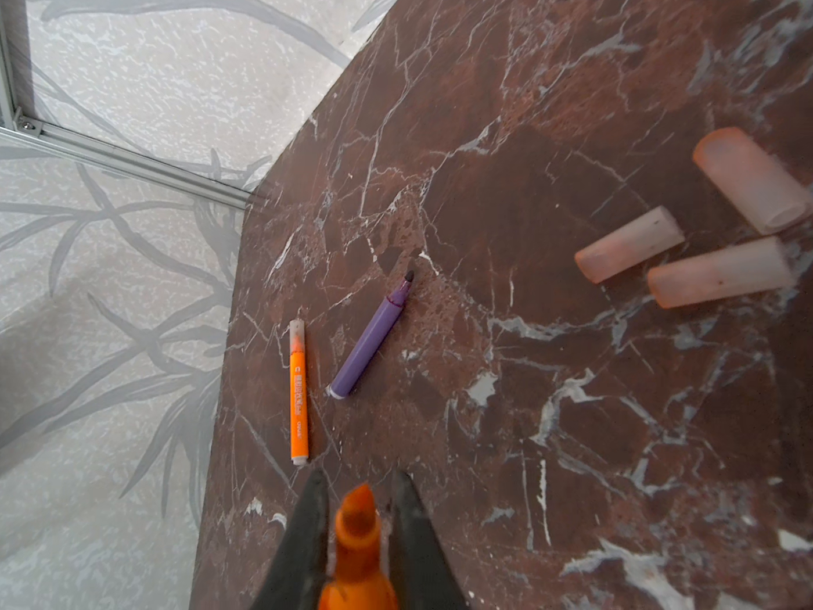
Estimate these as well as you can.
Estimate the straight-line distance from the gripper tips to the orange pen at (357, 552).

2.8 centimetres, roughly.

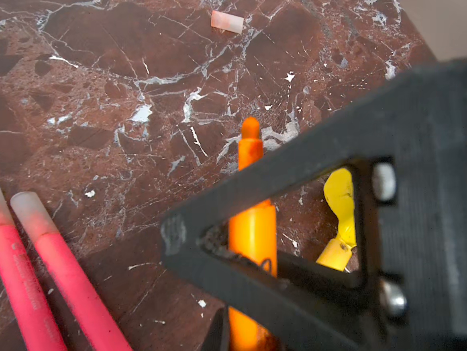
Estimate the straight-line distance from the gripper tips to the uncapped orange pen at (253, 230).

3.6 centimetres, roughly.

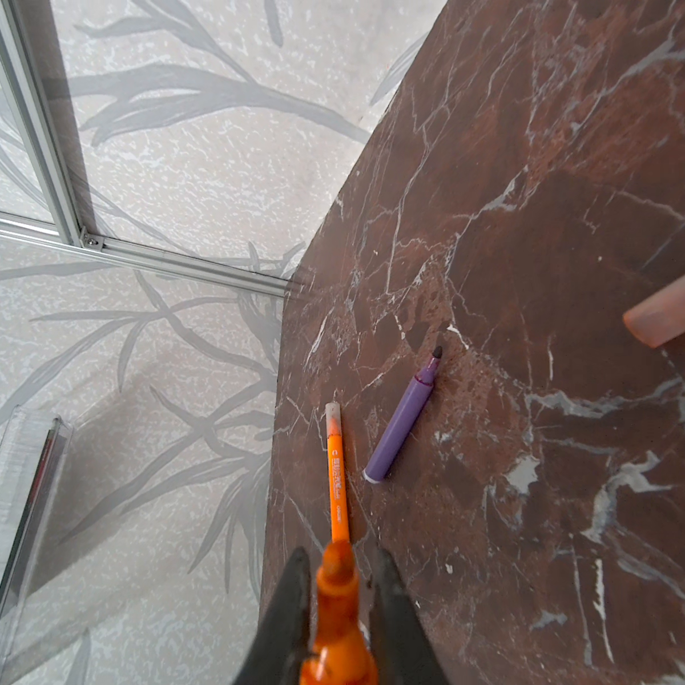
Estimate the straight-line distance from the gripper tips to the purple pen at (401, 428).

19.4 centimetres, roughly.

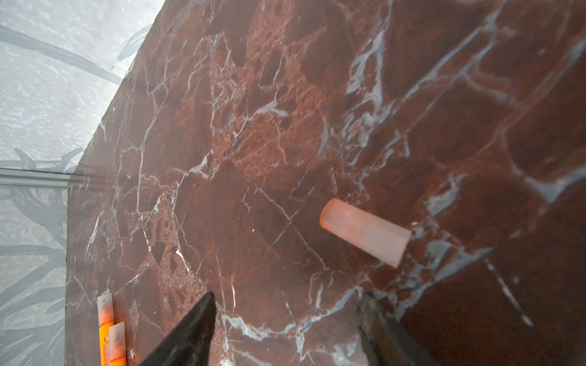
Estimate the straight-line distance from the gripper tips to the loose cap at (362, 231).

4.8 centimetres, roughly.

